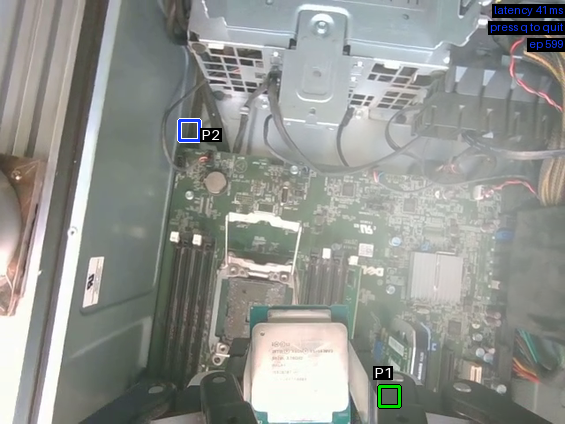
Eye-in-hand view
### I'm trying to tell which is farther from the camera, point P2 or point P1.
Point P2

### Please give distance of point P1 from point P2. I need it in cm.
30.8 cm

